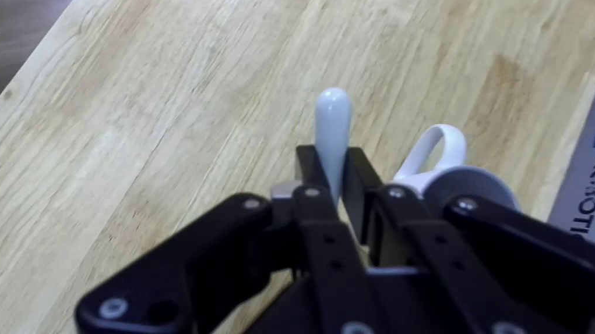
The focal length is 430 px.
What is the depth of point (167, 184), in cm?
38.3
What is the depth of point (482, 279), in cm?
8.4
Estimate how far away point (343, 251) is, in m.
0.094
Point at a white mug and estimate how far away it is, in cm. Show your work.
Position in the image: (456, 178)
Opposite edges: (412, 148), (518, 210)
Size in the image = √((518 - 412)² + (210 - 148)²) = 123 px
True size ≈ 9.5 cm
Depth = focal length · true size / size in the image = 430 · 9.5 / 123 = 33.2 cm
